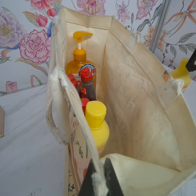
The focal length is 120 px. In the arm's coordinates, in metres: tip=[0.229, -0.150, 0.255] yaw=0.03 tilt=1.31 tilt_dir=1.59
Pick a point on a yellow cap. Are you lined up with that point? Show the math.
Yellow cap: at (96, 120)
Spot straight below the gripper: (101, 165)
Error right in the image: about -0.005 m
Error up in the image: about 0.055 m
Image right, in the arm's axes = (cos(yaw), sin(yaw)) = (cos(0.03), sin(0.03)) = (1.000, 0.030)
Image up, in the arm's axes = (-sin(yaw), cos(yaw)) = (-0.030, 1.000)
Move = error right * image right + error up * image up = -0.005 * (1.000, 0.030) + 0.055 * (-0.030, 1.000) = (-0.007, 0.055) m
Goal = tip + move = (0.229, -0.150) + (-0.007, 0.055) = (0.222, -0.095) m
Distance to move = sqrt((-0.007)^2 + 0.055^2) = 0.055 m
Lined up (within 0.02 m)? 0.055 >= 0.02, so no
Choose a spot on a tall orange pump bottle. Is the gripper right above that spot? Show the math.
Tall orange pump bottle: at (79, 62)
Spot straight below the gripper: (101, 165)
Error right in the image: about -0.055 m
Error up in the image: about 0.264 m
Image right, in the arm's axes = (cos(yaw), sin(yaw)) = (cos(0.03), sin(0.03)) = (1.000, 0.030)
Image up, in the arm's axes = (-sin(yaw), cos(yaw)) = (-0.030, 1.000)
Move = error right * image right + error up * image up = -0.055 * (1.000, 0.030) + 0.264 * (-0.030, 1.000) = (-0.063, 0.262) m
Goal = tip + move = (0.229, -0.150) + (-0.063, 0.262) = (0.166, 0.112) m
Distance to move = sqrt((-0.063)^2 + 0.262^2) = 0.269 m
Lined up (within 0.02 m)? 0.269 >= 0.02, so no
